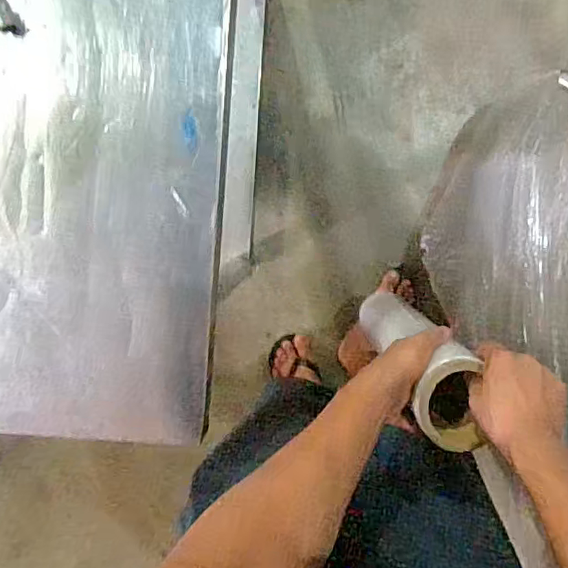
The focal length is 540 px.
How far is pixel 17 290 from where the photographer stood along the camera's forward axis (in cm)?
55.2

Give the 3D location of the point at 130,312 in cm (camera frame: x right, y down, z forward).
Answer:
(-14.3, 2.5, 53.9)

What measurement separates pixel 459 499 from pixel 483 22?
1028mm

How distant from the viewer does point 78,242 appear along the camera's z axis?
536 millimetres

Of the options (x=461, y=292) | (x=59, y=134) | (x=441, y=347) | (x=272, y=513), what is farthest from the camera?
(x=461, y=292)

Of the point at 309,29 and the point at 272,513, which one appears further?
the point at 309,29

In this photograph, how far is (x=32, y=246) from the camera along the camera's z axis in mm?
541

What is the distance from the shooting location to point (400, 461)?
632mm

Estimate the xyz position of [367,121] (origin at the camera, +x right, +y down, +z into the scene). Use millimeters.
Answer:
(197, -379, 1209)

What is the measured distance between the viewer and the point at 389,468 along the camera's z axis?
623mm

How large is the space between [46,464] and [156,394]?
3.869 ft

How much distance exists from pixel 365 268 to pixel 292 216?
8.41 inches

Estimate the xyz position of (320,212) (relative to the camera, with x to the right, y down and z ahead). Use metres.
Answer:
(0.090, -0.172, 1.260)

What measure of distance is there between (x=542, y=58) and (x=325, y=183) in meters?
0.582

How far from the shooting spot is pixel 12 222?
0.534 metres

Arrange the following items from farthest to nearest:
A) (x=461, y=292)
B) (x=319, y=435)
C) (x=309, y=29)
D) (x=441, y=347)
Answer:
1. (x=309, y=29)
2. (x=461, y=292)
3. (x=441, y=347)
4. (x=319, y=435)

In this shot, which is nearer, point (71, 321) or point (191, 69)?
point (191, 69)

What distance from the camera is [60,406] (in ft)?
1.896

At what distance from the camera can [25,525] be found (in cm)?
158.4

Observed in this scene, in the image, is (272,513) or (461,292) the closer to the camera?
(272,513)

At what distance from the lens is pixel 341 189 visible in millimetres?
1245

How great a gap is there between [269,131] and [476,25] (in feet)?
1.757

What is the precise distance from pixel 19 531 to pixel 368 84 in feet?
4.820
